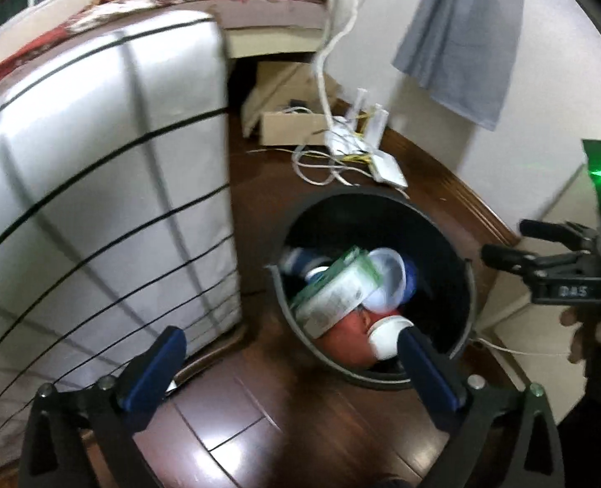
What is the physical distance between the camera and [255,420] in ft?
1.095

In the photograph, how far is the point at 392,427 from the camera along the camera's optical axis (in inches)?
13.69

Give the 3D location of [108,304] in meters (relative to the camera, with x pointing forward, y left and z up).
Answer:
(0.104, 0.101, -0.031)

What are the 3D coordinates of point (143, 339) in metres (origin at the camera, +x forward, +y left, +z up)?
(0.150, 0.114, -0.068)

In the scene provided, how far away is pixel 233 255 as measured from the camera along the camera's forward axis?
0.524ft

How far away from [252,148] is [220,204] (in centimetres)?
67.3

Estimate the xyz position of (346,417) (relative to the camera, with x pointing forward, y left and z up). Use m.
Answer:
(0.354, -0.081, -0.293)

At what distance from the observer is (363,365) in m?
0.288

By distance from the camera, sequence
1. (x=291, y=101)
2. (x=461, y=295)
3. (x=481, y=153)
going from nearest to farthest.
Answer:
(x=461, y=295) → (x=481, y=153) → (x=291, y=101)

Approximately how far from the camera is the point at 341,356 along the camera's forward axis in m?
0.289

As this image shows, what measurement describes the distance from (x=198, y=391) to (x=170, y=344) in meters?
0.342

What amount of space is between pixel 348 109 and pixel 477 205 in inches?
22.60

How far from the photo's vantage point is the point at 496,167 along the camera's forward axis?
55.5cm

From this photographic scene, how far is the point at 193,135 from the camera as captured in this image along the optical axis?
0.081 meters

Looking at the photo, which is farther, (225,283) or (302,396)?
(302,396)

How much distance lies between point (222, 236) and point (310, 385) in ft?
1.147

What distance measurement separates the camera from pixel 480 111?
0.387 meters

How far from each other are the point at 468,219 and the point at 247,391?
0.771m

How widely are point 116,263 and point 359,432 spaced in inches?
17.33

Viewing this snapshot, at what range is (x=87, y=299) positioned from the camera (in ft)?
0.294

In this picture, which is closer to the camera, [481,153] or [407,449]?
[407,449]

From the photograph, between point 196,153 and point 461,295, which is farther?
point 461,295

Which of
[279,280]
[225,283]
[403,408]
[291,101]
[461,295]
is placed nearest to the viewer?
[225,283]
